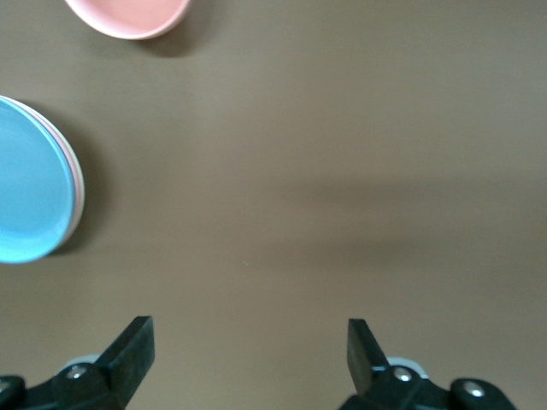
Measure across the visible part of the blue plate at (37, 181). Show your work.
True size ≈ 15.5 cm
Edges: (37, 121), (37, 258)
Size in the image = 258 - 121 = 137 px
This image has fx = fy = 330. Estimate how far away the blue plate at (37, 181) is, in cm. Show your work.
Distance = focal length * true size / size in the image = 330 * 15.5 / 137 = 37.3 cm
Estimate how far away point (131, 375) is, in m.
0.127
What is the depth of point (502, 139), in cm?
39.9
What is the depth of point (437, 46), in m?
0.374
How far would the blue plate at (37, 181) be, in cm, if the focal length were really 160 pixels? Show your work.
Distance = focal length * true size / size in the image = 160 * 15.5 / 137 = 18.1 cm
